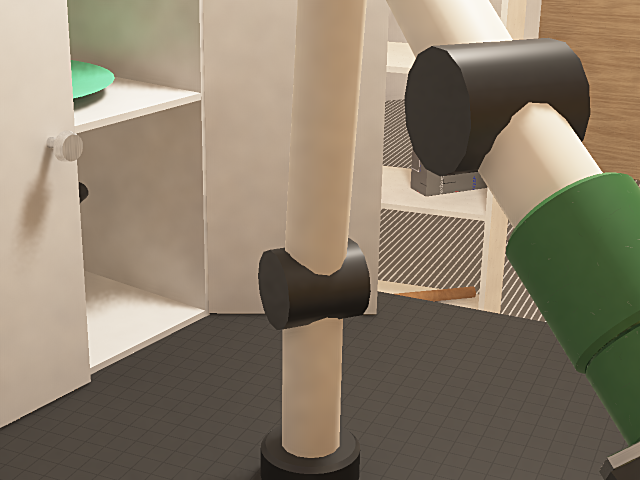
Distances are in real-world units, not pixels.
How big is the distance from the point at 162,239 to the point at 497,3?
14.829 ft

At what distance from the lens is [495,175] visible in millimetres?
512

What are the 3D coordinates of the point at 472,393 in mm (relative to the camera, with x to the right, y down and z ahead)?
(150, 151, 1057)

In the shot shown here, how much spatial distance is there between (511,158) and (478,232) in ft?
10.199

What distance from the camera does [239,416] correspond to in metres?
1.007

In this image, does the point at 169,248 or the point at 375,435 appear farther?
the point at 169,248

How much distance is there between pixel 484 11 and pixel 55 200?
53.2 centimetres

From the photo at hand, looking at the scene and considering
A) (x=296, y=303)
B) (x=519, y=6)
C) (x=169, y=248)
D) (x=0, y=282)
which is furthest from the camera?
(x=519, y=6)

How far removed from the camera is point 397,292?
2387 mm

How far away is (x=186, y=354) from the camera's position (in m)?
1.124

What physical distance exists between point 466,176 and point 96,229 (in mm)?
1074

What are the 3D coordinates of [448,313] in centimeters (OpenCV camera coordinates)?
(14.7, 8.4, 123.3)

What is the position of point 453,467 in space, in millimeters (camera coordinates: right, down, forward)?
(115, 197, 932)

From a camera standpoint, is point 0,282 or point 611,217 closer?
point 611,217

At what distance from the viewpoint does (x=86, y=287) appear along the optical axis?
1265 millimetres

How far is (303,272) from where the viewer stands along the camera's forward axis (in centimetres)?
81.5

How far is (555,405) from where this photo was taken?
3.404ft

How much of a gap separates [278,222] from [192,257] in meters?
0.106

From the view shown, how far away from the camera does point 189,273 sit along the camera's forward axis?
1.208 meters

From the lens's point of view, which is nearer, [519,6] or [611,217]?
[611,217]

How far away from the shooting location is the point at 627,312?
17.75 inches

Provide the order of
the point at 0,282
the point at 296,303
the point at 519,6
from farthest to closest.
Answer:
the point at 519,6
the point at 0,282
the point at 296,303

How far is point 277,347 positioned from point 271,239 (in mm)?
122
